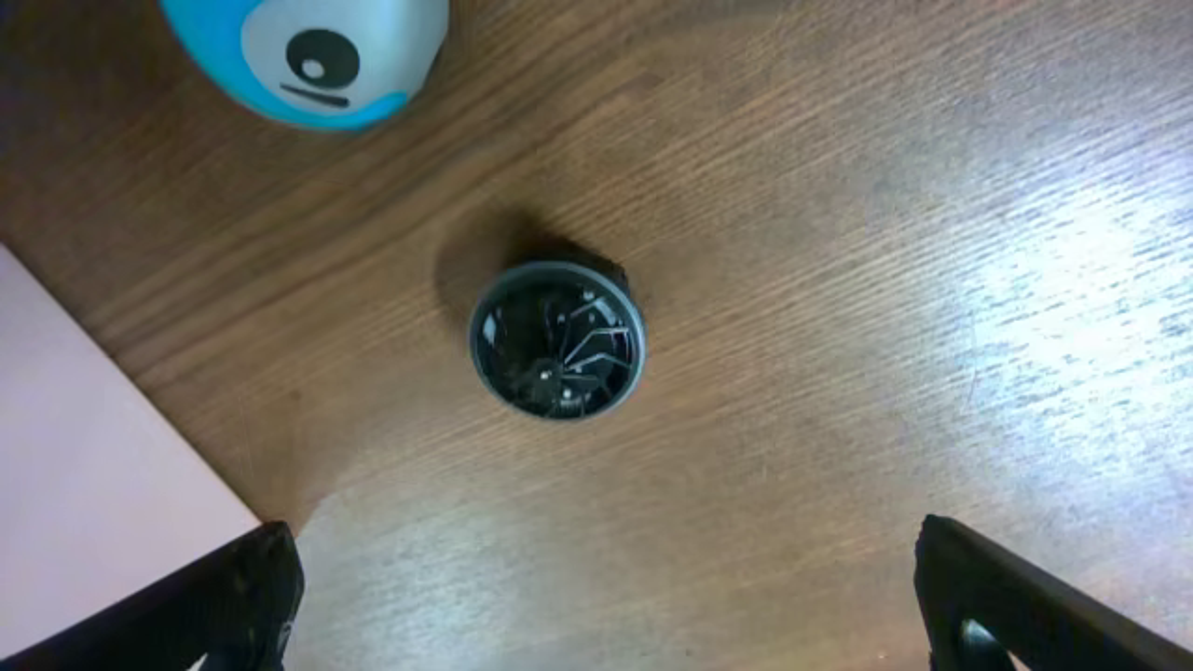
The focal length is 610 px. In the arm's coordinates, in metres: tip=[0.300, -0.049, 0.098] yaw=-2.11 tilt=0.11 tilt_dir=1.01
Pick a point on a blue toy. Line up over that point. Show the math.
Blue toy: at (321, 62)
Where the gripper would land: (625, 331)
Offset right in the image ~ -0.061 m
Offset up in the image ~ 0.071 m
Image right, in the arm's axes = (cos(yaw), sin(yaw)) = (cos(-2.11), sin(-2.11)) = (-0.513, -0.858)
Image up, in the arm's axes = (-sin(yaw), cos(yaw)) = (0.858, -0.513)
Move = offset right * image right + offset up * image up = -0.061 * (-0.513, -0.858) + 0.071 * (0.858, -0.513) = (0.092, 0.016) m
Goal = tip + move = (0.300, -0.049) + (0.092, 0.016) = (0.392, -0.033) m
Distance to move = sqrt(0.092**2 + 0.016**2) = 0.093 m
Already lined up (within 0.02 m)? 0.093 >= 0.02, so no
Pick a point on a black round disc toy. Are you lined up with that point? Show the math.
Black round disc toy: at (556, 332)
Where the gripper would land: (625, 331)
Offset right in the image ~ -0.020 m
Offset up in the image ~ 0.000 m
Image right, in the arm's axes = (cos(yaw), sin(yaw)) = (cos(-2.11), sin(-2.11)) = (-0.513, -0.858)
Image up, in the arm's axes = (-sin(yaw), cos(yaw)) = (0.858, -0.513)
Move = offset right * image right + offset up * image up = -0.020 * (-0.513, -0.858) + 0.000 * (0.858, -0.513) = (0.010, 0.017) m
Goal = tip + move = (0.300, -0.049) + (0.010, 0.017) = (0.310, -0.032) m
Distance to move = sqrt(0.010**2 + 0.017**2) = 0.01972 m
Lined up (within 0.02 m)? 0.01972 < 0.02, so yes
